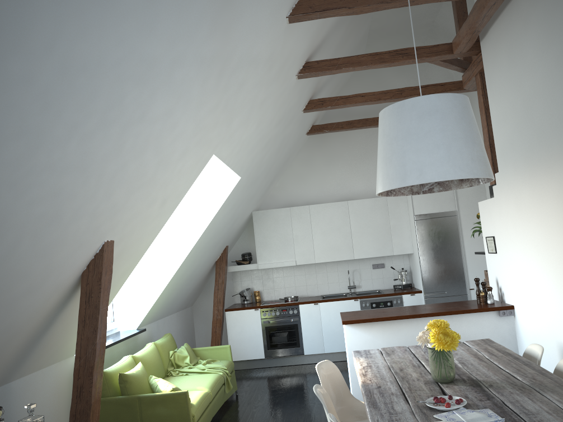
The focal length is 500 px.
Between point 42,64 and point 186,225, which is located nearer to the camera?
point 42,64

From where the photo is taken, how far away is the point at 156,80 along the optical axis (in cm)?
274

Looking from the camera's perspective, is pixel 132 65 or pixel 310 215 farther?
pixel 310 215

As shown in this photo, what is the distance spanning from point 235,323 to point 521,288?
13.6ft

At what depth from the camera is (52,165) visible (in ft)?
7.72

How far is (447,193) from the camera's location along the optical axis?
7.28 meters

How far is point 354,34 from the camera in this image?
6.58 meters

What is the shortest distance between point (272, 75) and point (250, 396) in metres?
3.74

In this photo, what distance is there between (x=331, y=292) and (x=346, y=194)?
1624 mm

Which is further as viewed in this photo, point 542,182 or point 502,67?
point 502,67

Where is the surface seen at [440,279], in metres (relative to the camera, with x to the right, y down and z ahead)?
(2.30, 0.99, 7.17)

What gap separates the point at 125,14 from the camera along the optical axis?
2154 millimetres

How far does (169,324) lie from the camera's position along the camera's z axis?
6.97 metres

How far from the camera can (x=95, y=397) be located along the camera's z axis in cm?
340

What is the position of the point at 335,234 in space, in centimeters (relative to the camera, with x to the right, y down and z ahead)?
(83, 36, 767)

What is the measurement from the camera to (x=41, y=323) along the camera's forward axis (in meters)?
3.33

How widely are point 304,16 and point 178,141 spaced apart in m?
1.44

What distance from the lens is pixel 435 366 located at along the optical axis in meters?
2.96

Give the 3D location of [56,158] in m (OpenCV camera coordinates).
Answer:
(-1.07, -0.25, 2.35)

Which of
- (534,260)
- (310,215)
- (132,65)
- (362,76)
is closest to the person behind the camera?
(132,65)

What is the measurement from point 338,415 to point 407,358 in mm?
657

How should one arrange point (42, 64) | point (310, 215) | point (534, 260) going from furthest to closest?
point (310, 215) → point (534, 260) → point (42, 64)

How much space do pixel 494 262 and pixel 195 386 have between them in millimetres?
3359
